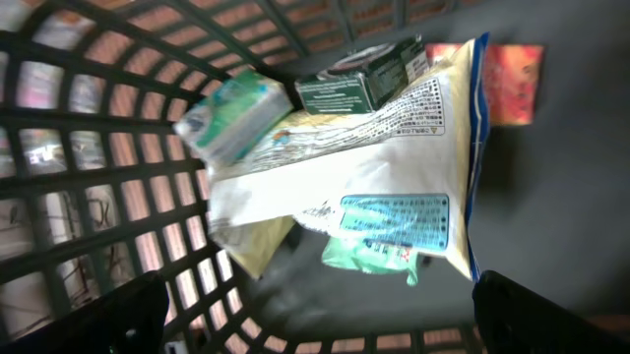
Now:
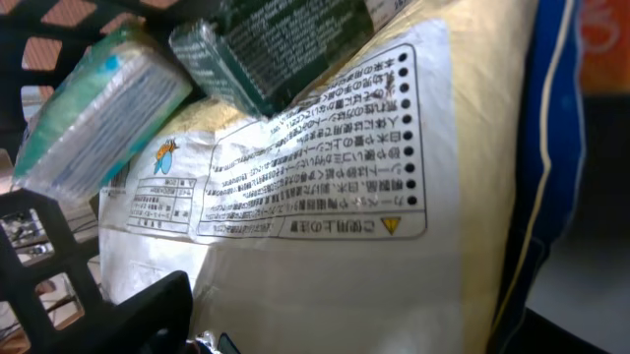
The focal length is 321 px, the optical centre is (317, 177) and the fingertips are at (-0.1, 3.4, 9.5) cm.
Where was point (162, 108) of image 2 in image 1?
[278, 116]
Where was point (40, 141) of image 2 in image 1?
[217, 126]
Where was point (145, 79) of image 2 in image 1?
[277, 98]
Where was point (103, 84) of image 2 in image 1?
[257, 98]
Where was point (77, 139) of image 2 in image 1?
[236, 127]
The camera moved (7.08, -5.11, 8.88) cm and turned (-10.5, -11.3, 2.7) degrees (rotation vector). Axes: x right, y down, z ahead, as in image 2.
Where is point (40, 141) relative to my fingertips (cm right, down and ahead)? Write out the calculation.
Same point in image 1: (217, 126)
Lens distortion: small
With the camera's turn undone = (217, 126) rotated by (10.5, 11.3, -2.7) degrees = (277, 70)
Parallax in x = 277 - 40 = 237 px
Pixels from centre = 277 - 317 = -40 px
Depth = (focal length * move right - pixels from centre * move ahead) / parallax = (321 * 7.08 - (-40) * 8.88) / 237 = (2272.68 - (-355.2)) / 237 = 2627.88 / 237 = 11.1 cm
Right of the camera = (x - centre x) * depth / focal length = (40 - 317) * 11.1 / 321 = -9.6 cm
Down from the camera = (y - centre y) * depth / focal length = (141 - 177) * 11.1 / 321 = -1.2 cm
From the fingertips = (right, down, depth) - fingertips = (-9.6, -1.2, 11.1) - (-0.1, 3.4, 9.5) = (-9.5, -4.6, 1.6) cm
Between the fingers? no
